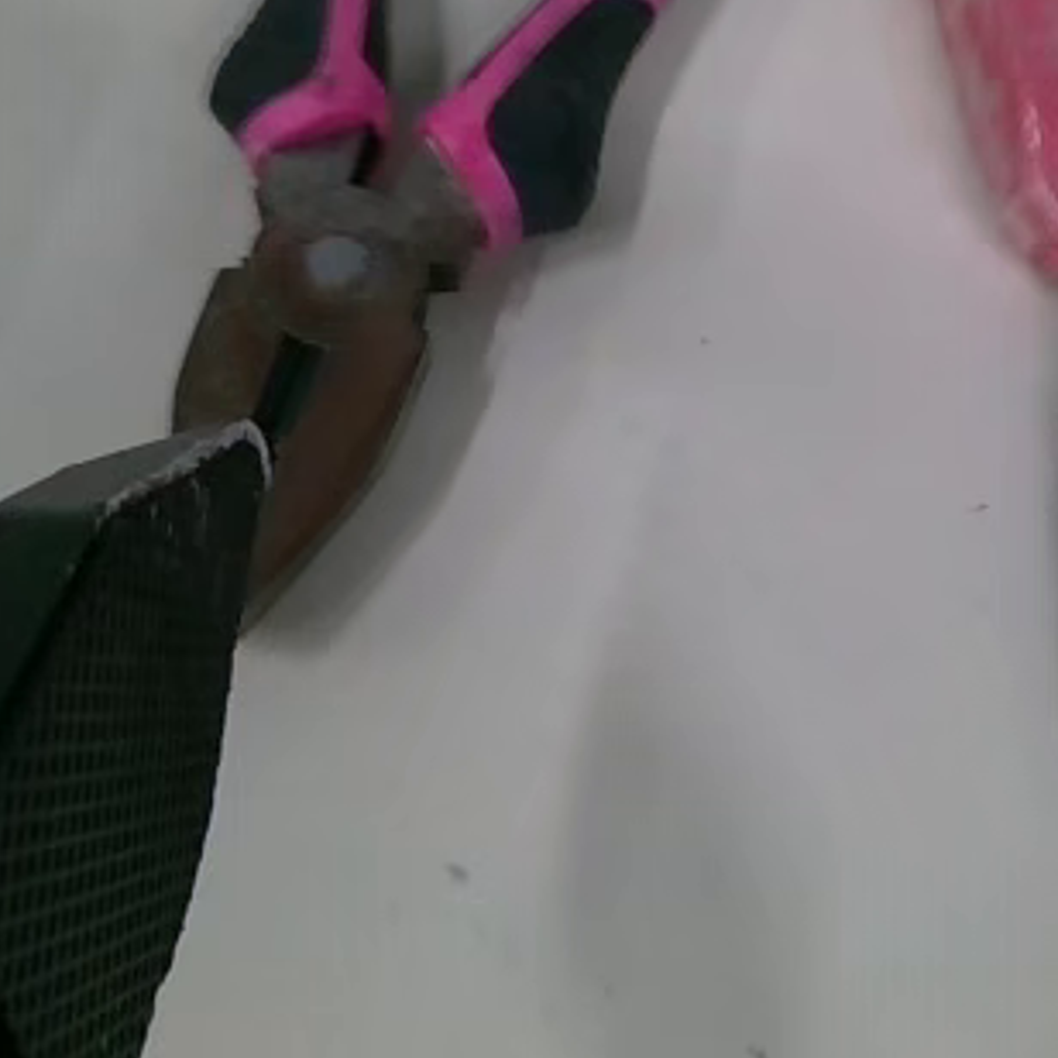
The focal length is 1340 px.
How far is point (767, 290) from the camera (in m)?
0.167
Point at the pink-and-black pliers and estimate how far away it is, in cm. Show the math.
Pixel: (379, 207)
Edges: (242, 35), (596, 179)
Apparent size = sqrt((596 - 242)^2 + (179 - 35)^2) = 382 px
True size: about 4.6 cm
Distance = focal length * true size / apparent size = 1340 * 4.6 / 382 = 16.1 cm
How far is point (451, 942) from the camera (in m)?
0.136
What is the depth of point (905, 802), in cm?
14.5
